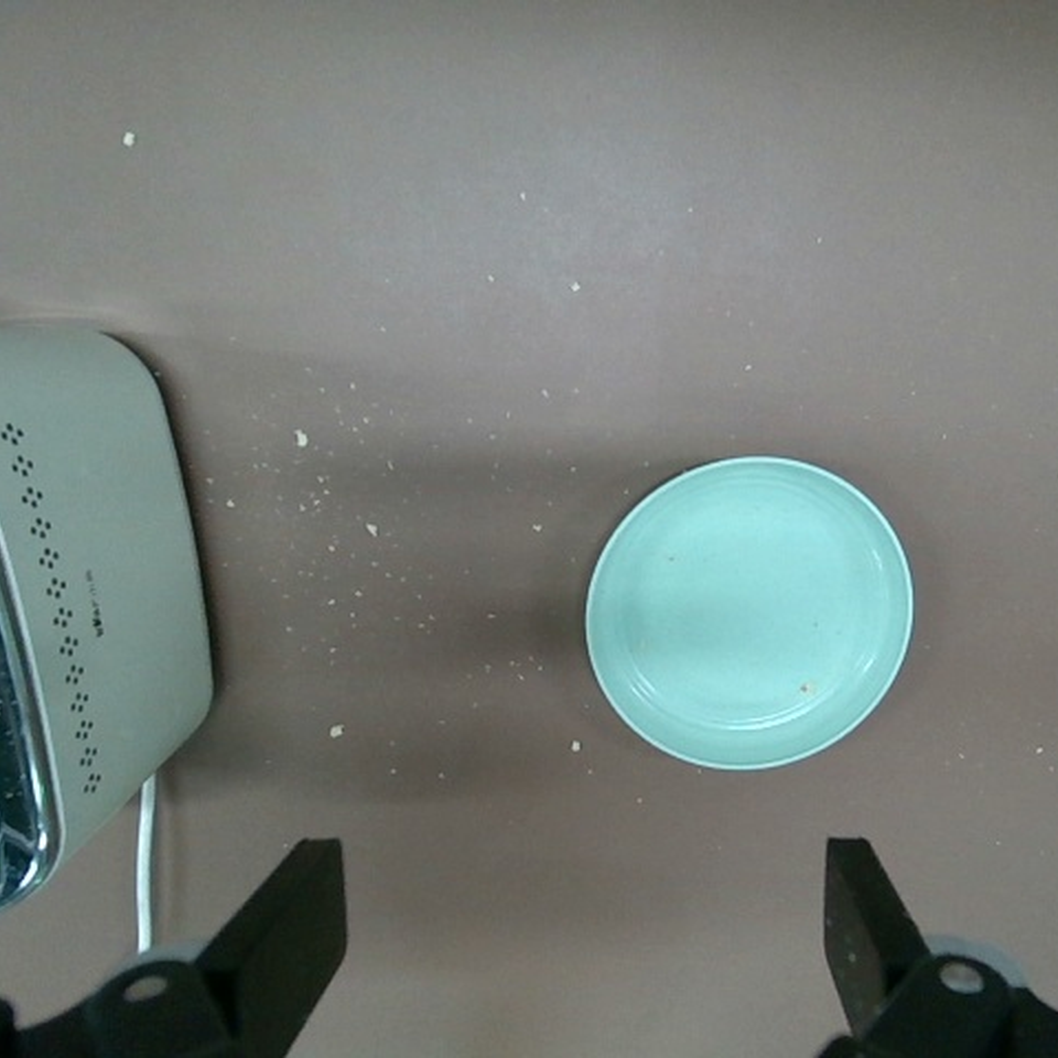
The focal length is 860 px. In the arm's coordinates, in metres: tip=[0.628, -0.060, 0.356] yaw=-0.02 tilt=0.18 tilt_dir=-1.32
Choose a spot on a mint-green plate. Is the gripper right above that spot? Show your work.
Mint-green plate: pixel (748, 618)
Spot straight below the gripper: (591, 486)
Error right in the picture ~ 0.094 m
Error up in the picture ~ -0.086 m
Picture right, in the arm's axes = (cos(yaw), sin(yaw)) = (cos(-0.02), sin(-0.02)) = (1.000, -0.020)
Picture up, in the arm's axes = (-sin(yaw), cos(yaw)) = (0.020, 1.000)
Move = error right * picture right + error up * picture up = 0.094 * (1.000, -0.020) + (-0.086) * (0.020, 1.000) = (0.092, -0.088) m
Goal = tip + move = (0.628, -0.060) + (0.092, -0.088) = (0.720, -0.148) m
Distance to move = sqrt(0.092**2 + (-0.088)**2) = 0.127 m
Lined up (within 0.02 m)? 0.127 >= 0.02, so no
